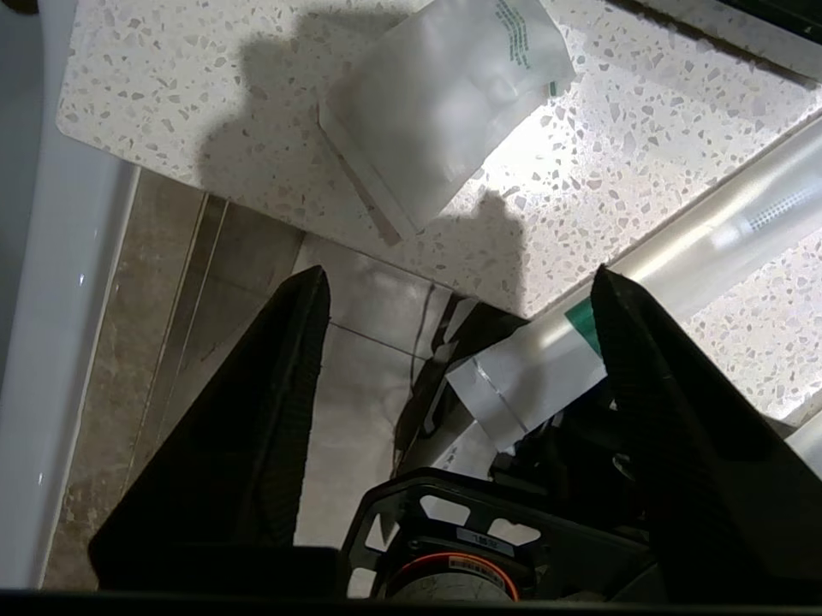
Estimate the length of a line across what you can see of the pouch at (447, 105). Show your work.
True size ≈ 5.9 cm
Opposite edges: (382, 38), (491, 151)
Size in pixels = √((491 - 382)² + (151 - 38)²) = 157 px
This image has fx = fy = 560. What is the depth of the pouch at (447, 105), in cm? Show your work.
Distance from the camera = focal length · true size / size in pixels = 560 · 5.9 / 157 = 21.0 cm
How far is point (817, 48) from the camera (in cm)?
16.5
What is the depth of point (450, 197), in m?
0.225
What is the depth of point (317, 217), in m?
0.228
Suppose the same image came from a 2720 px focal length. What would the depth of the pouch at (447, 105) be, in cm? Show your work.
Distance from the camera = focal length · true size / size in pixels = 2720 · 5.9 / 157 = 102.2 cm
